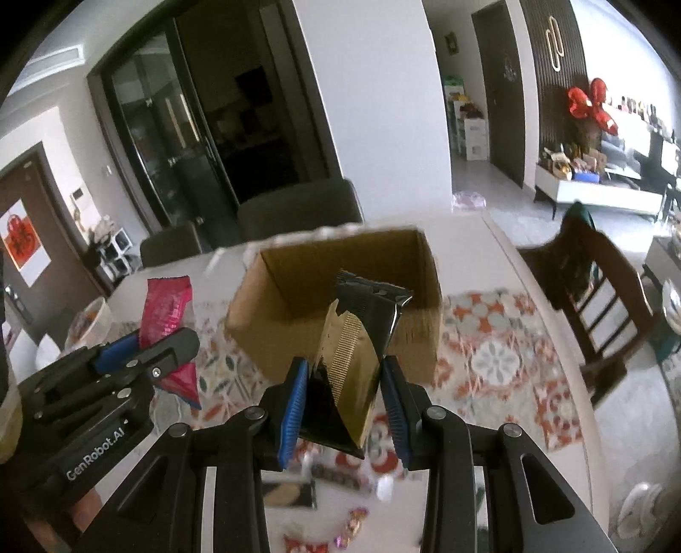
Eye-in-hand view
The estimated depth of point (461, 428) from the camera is 0.065 metres.
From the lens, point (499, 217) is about 1.815 metres away.
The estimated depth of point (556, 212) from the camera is 1.618 metres.
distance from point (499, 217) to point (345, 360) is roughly 2.221 metres
